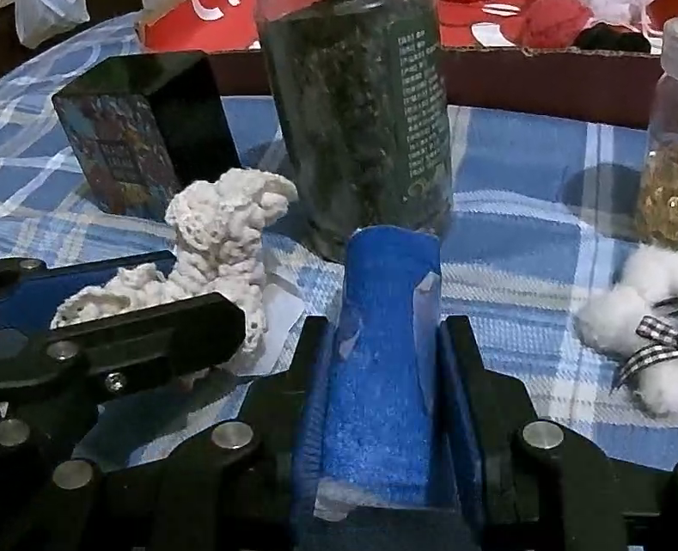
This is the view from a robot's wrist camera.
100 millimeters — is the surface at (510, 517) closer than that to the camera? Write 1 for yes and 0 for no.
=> 1
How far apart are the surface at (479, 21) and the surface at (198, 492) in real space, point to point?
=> The vector from the surface at (479, 21) to the surface at (198, 492) has a length of 368 millimeters.
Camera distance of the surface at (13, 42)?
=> Measured from the camera, the surface at (13, 42) is 1143 millimeters away.
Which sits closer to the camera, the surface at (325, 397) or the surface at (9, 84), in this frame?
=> Looking at the surface at (325, 397) and the surface at (9, 84), the camera sits closer to the surface at (325, 397).
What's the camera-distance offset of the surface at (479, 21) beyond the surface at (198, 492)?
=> The distance from the camera to the surface at (479, 21) exceeds that to the surface at (198, 492) by 273 millimeters.
